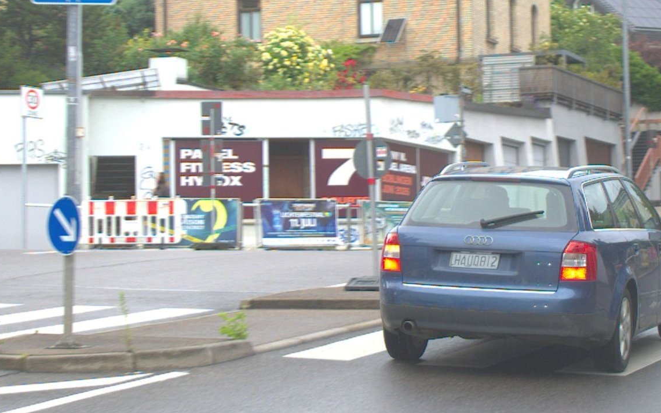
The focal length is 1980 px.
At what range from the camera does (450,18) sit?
6897cm

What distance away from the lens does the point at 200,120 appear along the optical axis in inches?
1714

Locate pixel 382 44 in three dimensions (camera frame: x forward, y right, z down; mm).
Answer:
(69618, 1799, -5645)

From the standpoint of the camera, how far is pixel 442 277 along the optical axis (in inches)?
524

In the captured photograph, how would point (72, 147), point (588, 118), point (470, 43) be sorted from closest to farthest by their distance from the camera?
point (72, 147) < point (588, 118) < point (470, 43)

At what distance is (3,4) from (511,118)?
553 inches

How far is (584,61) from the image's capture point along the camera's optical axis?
64356 millimetres

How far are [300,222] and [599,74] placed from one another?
25.9 meters

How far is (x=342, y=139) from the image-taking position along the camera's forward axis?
145 ft

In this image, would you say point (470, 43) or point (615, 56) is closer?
point (470, 43)

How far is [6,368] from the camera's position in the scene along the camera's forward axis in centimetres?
1358

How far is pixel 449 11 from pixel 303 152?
984 inches

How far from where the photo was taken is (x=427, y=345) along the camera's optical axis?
13.6 m

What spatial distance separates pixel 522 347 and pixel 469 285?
0.53 meters

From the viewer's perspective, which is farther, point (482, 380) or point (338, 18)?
point (338, 18)

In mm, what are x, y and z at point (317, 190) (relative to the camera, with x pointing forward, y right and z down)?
(45002, -308, -360)

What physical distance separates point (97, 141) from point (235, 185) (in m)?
3.50

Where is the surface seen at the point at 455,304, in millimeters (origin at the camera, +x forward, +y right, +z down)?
(13191, 823, 647)

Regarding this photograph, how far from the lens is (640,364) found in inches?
584

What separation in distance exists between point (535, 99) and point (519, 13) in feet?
41.8

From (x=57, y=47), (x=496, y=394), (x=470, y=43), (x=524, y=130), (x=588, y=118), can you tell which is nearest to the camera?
(x=496, y=394)

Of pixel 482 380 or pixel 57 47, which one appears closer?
pixel 482 380

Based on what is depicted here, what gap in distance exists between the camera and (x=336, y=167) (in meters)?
44.1
